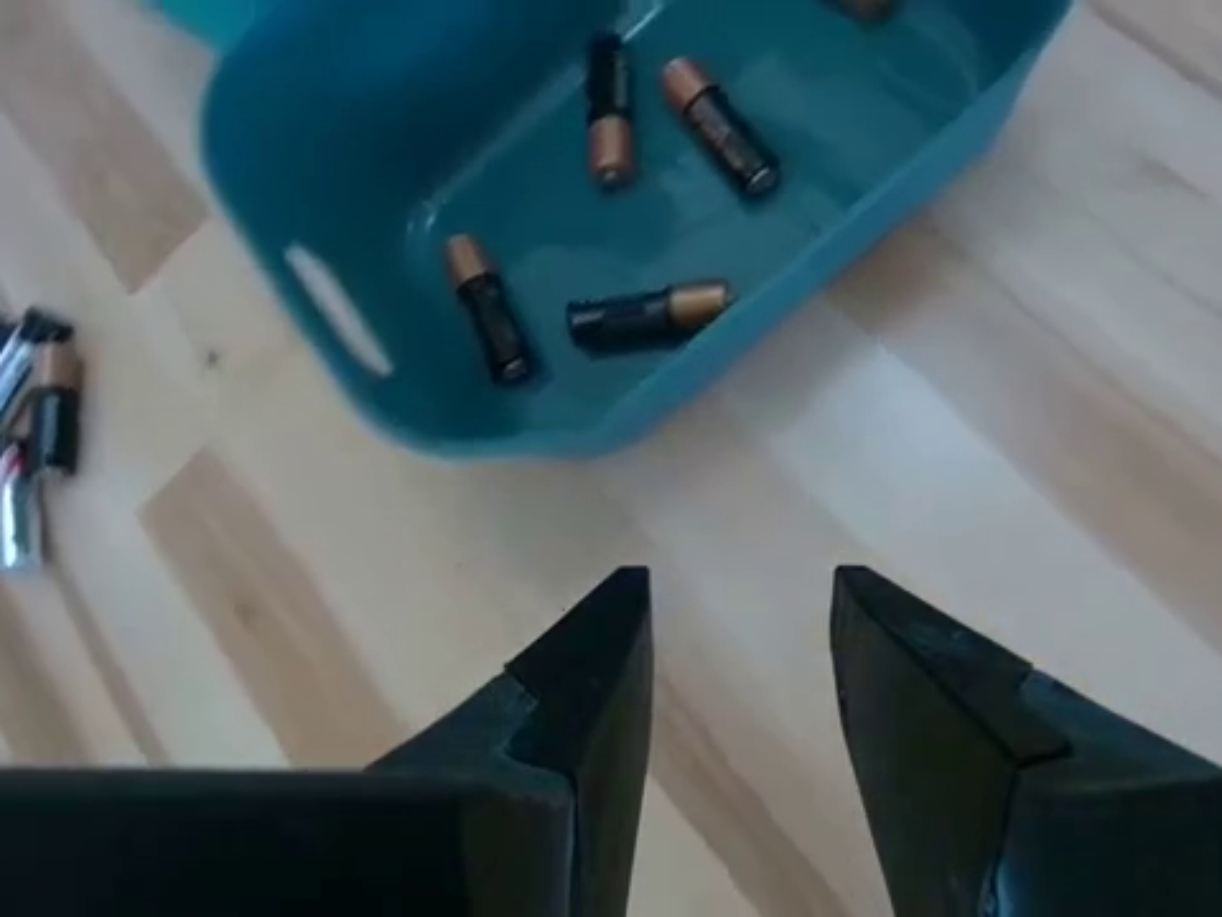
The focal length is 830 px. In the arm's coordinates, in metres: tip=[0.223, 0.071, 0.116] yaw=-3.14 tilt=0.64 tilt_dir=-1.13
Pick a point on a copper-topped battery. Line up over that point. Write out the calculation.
Copper-topped battery: at (479, 289)
Going straight down, the gripper lands at: (838, 628)
Gap right in the picture ≈ -0.103 m
Gap up in the picture ≈ 0.104 m
Picture right, in the arm's axes = (cos(yaw), sin(yaw)) = (cos(-3.14), sin(-3.14)) = (-1.000, -0.002)
Picture up, in the arm's axes = (-sin(yaw), cos(yaw)) = (0.002, -1.000)
Move = gap right × picture right + gap up × picture up = -0.103 × (-1.000, -0.002) + 0.104 × (0.002, -1.000) = (0.103, -0.104) m
New position = tip + move = (0.223, 0.071) + (0.103, -0.104) = (0.326, -0.033) m
Distance to move = √(0.103² + (-0.104)²) = 0.146 m
Lined up before moving (within 0.02 m)? 0.146 ≥ 0.02, so no
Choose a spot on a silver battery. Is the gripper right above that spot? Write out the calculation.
Silver battery: at (16, 492)
Going straight down, the gripper lands at: (838, 628)
Gap right in the picture ≈ -0.290 m
Gap up in the picture ≈ 0.049 m
Picture right, in the arm's axes = (cos(yaw), sin(yaw)) = (cos(-3.14), sin(-3.14)) = (-1.000, -0.002)
Picture up, in the arm's axes = (-sin(yaw), cos(yaw)) = (0.002, -1.000)
Move = gap right × picture right + gap up × picture up = -0.290 × (-1.000, -0.002) + 0.049 × (0.002, -1.000) = (0.290, -0.048) m
New position = tip + move = (0.223, 0.071) + (0.290, -0.048) = (0.513, 0.023) m
Distance to move = √(0.290² + (-0.048)²) = 0.294 m
Lined up (within 0.02 m)? 0.294 ≥ 0.02, so no
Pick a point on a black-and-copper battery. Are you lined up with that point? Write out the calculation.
Black-and-copper battery: at (729, 138)
Going straight down, the gripper lands at: (838, 628)
Gap right in the picture ≈ -0.024 m
Gap up in the picture ≈ 0.144 m
Picture right, in the arm's axes = (cos(yaw), sin(yaw)) = (cos(-3.14), sin(-3.14)) = (-1.000, -0.002)
Picture up, in the arm's axes = (-sin(yaw), cos(yaw)) = (0.002, -1.000)
Move = gap right × picture right + gap up × picture up = -0.024 × (-1.000, -0.002) + 0.144 × (0.002, -1.000) = (0.024, -0.144) m
New position = tip + move = (0.223, 0.071) + (0.024, -0.144) = (0.247, -0.073) m
Distance to move = √(0.024² + (-0.144)²) = 0.146 m
Lined up (within 0.02 m)? 0.146 ≥ 0.02, so no
